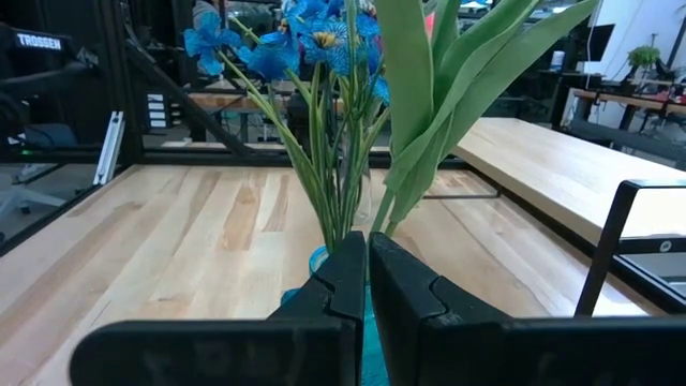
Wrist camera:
For this image, determine the depth of the spot at (547, 91). A rough figure will do.
369 centimetres
For this image, determine the depth of the spot at (483, 298). A rough figure will do.
37 centimetres
For this image, determine the depth of the spot at (50, 275). A rough figure will do.
37 centimetres
For this image, determine the depth of the spot at (644, 172). A rough figure will do.
34 centimetres
For this image, determine the depth of the spot at (548, 209). A rough figure will do.
26 centimetres
For this image, determine the depth of the spot at (585, 258). A rough figure will do.
46 centimetres
